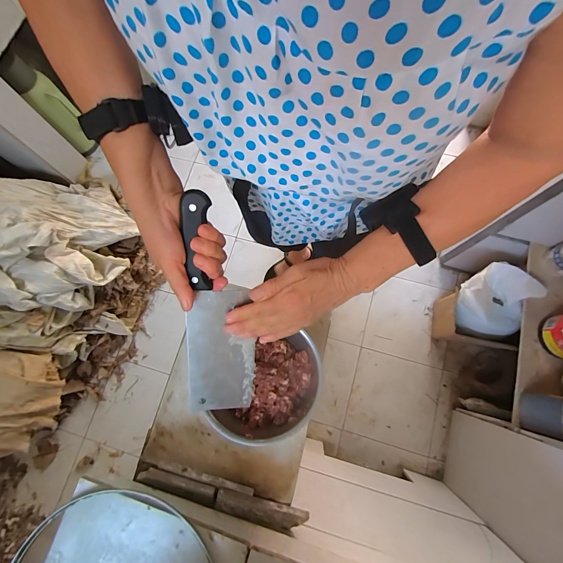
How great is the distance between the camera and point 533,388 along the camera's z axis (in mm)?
798

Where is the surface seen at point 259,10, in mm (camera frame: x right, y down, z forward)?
(-12, -155, 172)

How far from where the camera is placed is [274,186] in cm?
31.1

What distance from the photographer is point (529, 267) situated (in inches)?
35.05

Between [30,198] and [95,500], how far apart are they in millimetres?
1244

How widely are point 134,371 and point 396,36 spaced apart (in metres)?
1.379

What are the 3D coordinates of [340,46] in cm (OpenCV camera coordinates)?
(3.2, -12.8, 16.3)

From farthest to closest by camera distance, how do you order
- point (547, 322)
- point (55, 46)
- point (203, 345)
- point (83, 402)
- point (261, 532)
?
point (83, 402) → point (547, 322) → point (261, 532) → point (203, 345) → point (55, 46)

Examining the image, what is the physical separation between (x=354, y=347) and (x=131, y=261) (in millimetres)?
991

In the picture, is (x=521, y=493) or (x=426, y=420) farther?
(x=426, y=420)

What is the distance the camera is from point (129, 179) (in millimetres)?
302

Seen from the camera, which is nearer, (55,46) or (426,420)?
(55,46)

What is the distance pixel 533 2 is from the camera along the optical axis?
138 mm

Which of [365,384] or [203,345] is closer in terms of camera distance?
[203,345]

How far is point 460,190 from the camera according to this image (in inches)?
10.63

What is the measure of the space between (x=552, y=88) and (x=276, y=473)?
57.6cm

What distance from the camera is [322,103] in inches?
7.78

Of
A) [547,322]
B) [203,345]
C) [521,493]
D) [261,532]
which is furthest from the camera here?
[547,322]

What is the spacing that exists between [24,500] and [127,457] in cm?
49.0

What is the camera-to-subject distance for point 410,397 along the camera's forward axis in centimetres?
111.5

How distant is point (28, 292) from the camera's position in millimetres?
1037

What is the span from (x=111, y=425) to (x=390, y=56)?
4.800 feet

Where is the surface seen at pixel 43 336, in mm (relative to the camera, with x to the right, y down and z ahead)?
(-880, 204, 1108)
